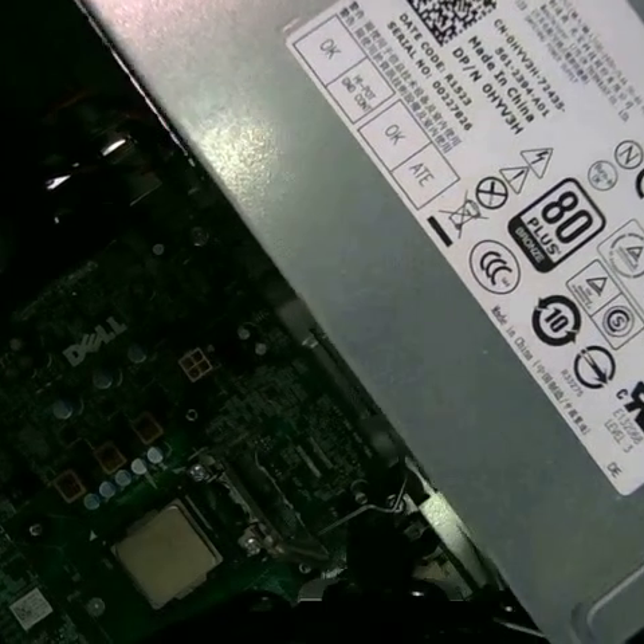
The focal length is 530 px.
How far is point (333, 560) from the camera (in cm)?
21.1
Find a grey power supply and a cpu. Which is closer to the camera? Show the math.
Grey power supply: pixel (511, 203), depth: about 7.3 cm
Cpu: pixel (169, 554), depth: about 20.2 cm
Depths: 7.3 < 20.2
Closer to the camera: grey power supply
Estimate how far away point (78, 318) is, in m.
0.208
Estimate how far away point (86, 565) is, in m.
0.206
